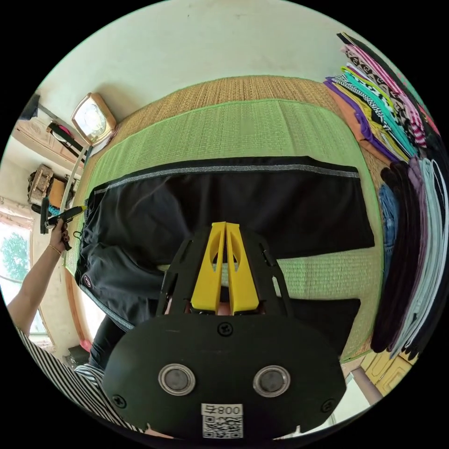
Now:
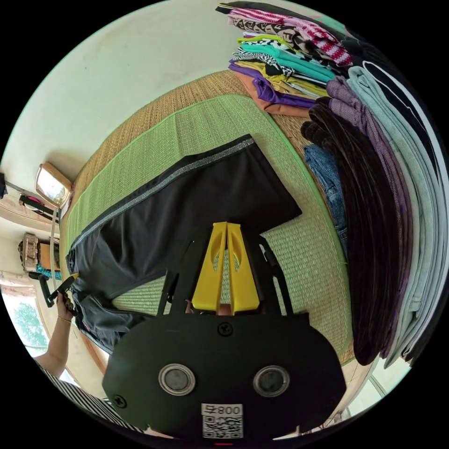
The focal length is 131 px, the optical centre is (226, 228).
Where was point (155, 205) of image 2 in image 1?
[262, 174]
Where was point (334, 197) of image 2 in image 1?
[390, 224]
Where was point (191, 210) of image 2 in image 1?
[302, 192]
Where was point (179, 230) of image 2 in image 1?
[289, 206]
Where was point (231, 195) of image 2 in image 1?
[335, 195]
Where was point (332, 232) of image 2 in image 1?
[381, 247]
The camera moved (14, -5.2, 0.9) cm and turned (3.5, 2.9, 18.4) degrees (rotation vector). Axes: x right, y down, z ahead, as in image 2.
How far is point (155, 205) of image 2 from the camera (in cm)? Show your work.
In image 1: (262, 174)
Lens distortion: too large to triangulate
Depth by eye: about 20.2 cm
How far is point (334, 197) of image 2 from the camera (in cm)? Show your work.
In image 1: (390, 224)
Lens distortion: too large to triangulate
Depth by eye: about 11.9 cm
